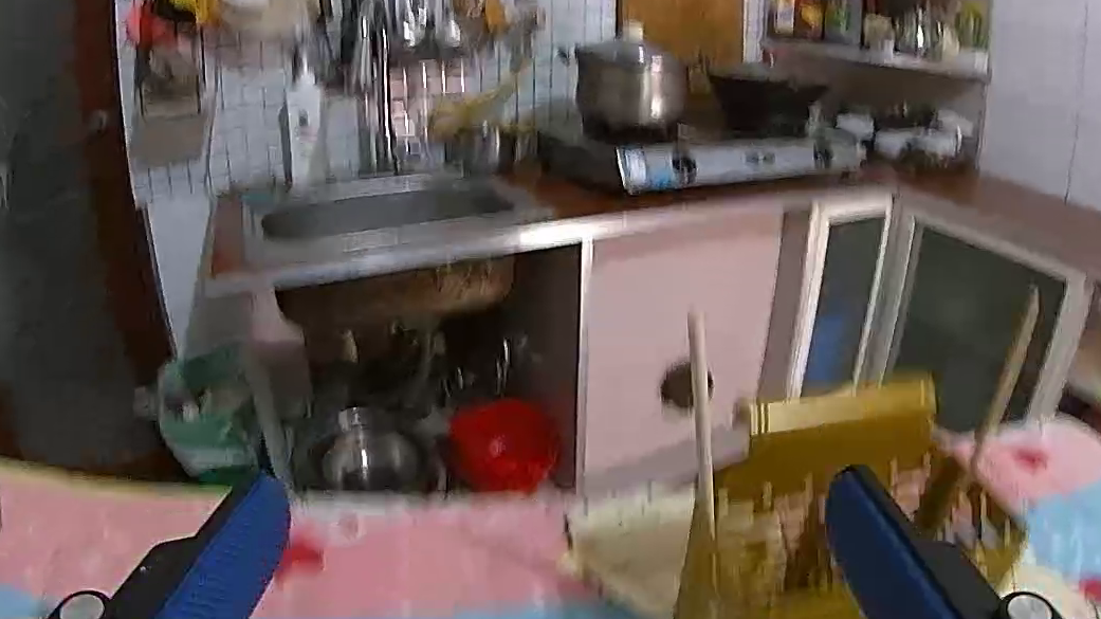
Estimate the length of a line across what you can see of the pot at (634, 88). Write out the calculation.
True size ≈ 22.4 cm
Edges: (577, 81), (686, 79)
Apparent size = √((686 - 577)² + (81 - 79)²) = 109 px
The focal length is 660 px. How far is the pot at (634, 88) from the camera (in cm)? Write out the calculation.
Distance = focal length · true size / apparent size = 660 · 22.4 / 109 = 135.6 cm
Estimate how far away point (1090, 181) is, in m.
1.389
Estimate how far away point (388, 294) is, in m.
1.053
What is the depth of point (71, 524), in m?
0.360
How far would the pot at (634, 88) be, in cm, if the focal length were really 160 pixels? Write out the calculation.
Distance = focal length · true size / apparent size = 160 · 22.4 / 109 = 32.9 cm
